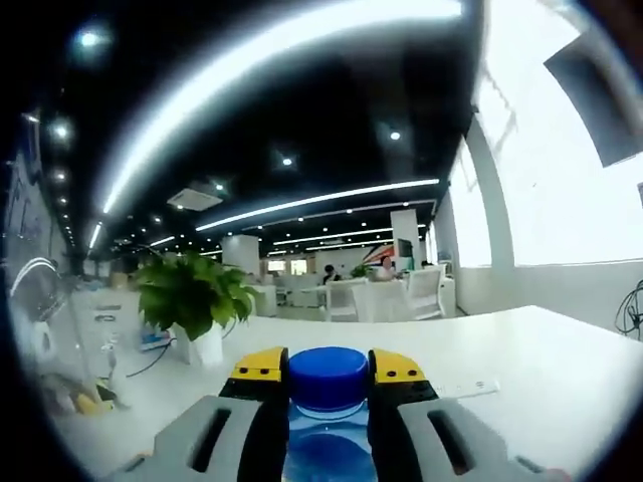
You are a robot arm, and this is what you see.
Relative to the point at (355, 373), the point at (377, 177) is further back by 11.6 ft.
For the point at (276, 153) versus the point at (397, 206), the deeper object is the point at (397, 206).
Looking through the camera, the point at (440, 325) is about 2.4 ft away.
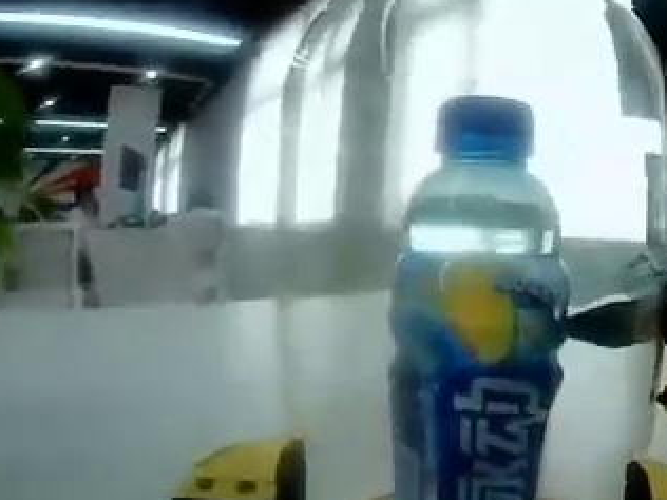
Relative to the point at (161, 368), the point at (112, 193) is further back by 10.3 ft.
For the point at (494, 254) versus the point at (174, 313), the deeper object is the point at (174, 313).
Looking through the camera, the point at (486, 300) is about 0.4 ft away.
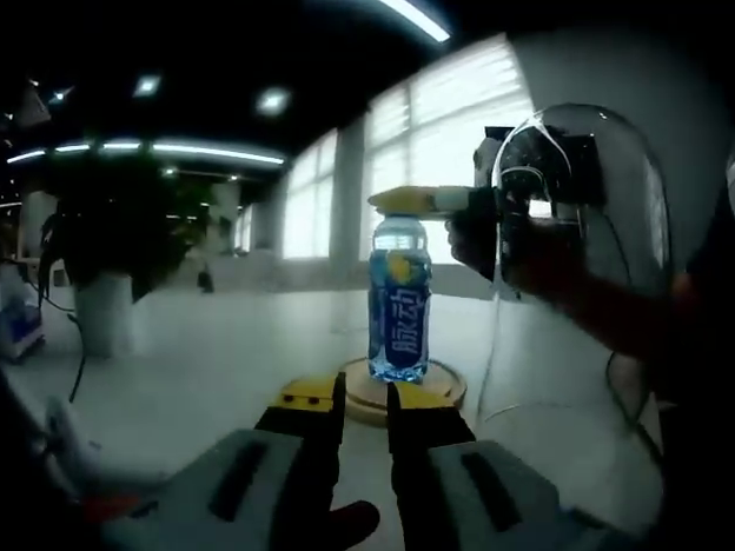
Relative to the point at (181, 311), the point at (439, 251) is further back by 3.9 ft.
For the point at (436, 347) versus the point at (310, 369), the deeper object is the point at (436, 347).
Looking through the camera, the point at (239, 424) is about 0.6 ft away.
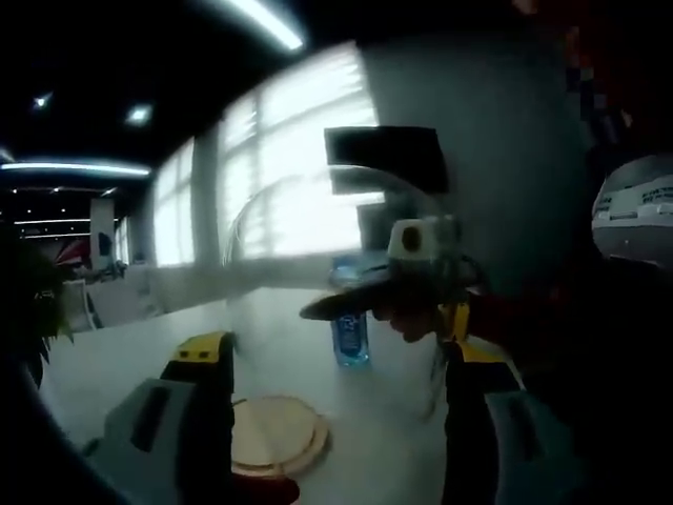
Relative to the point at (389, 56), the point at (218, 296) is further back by 2.7 ft.
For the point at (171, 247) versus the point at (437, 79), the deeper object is the point at (171, 247).
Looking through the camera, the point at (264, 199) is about 6.1 ft away.
